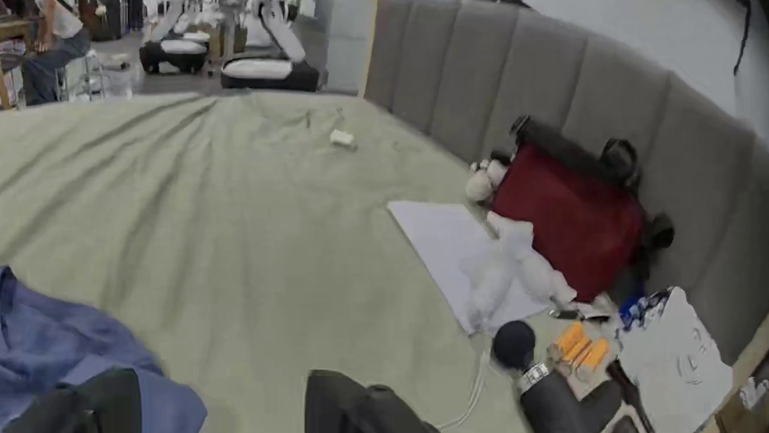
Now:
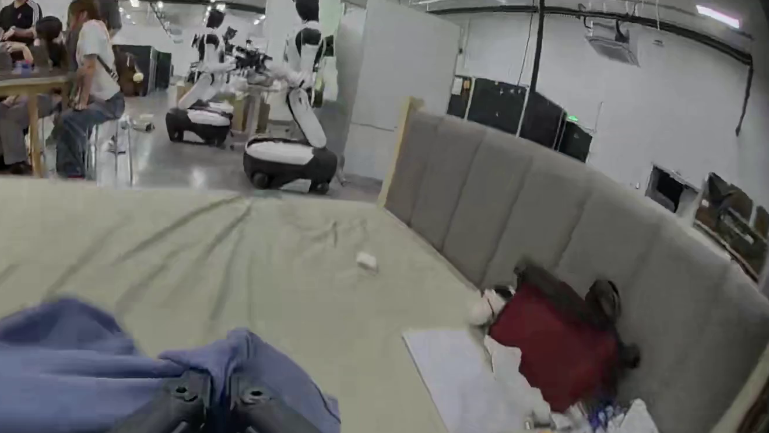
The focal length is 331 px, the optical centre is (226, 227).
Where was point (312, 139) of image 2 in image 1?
[289, 52]
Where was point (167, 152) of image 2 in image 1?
[143, 85]
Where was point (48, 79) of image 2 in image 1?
[5, 24]
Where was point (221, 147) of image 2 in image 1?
[199, 74]
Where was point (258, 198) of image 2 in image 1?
[225, 95]
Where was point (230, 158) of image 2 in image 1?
[208, 83]
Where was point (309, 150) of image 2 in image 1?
[287, 64]
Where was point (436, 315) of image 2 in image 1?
[428, 190]
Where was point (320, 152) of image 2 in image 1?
[300, 66]
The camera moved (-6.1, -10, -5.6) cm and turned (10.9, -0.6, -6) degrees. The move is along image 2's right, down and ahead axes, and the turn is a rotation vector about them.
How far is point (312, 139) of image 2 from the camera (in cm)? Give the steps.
In image 1: (289, 52)
Lens distortion: too large to triangulate
Depth by eye ≈ 242.1 cm
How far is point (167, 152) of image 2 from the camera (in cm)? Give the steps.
In image 1: (143, 85)
Lens distortion: too large to triangulate
Depth by eye ≈ 325.1 cm
